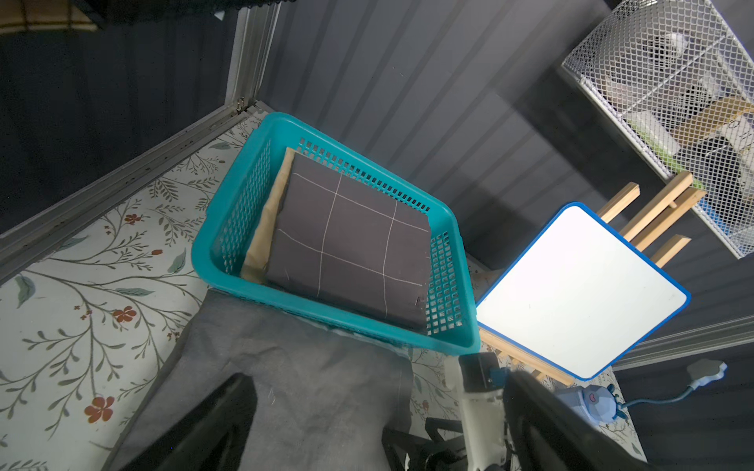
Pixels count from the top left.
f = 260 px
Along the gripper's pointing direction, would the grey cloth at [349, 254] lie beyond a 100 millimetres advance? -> yes
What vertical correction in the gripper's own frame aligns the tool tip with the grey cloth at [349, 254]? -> In the end effector's frame, the vertical correction needed to align with the grey cloth at [349, 254] is 102 millimetres down.
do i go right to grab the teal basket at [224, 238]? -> no
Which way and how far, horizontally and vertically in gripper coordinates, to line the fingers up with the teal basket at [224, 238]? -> It's 151 millimetres left and 34 millimetres down in the gripper's frame.
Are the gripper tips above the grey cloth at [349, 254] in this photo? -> No.
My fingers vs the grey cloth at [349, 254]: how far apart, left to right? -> 37 millimetres left or so.
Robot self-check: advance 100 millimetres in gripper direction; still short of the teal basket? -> yes
